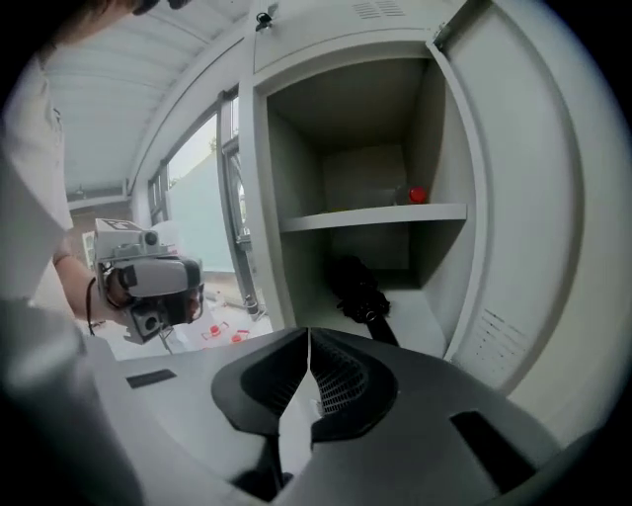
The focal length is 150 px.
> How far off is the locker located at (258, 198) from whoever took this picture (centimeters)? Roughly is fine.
Around 18 centimeters.
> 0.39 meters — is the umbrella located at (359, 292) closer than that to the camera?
yes
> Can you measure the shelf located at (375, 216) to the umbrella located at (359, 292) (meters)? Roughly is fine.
About 0.18 meters apart.
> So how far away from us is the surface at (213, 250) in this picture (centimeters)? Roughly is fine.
I'd say 143 centimeters.
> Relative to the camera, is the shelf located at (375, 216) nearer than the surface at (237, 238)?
yes
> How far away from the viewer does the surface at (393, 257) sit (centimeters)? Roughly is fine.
52 centimeters from the camera.
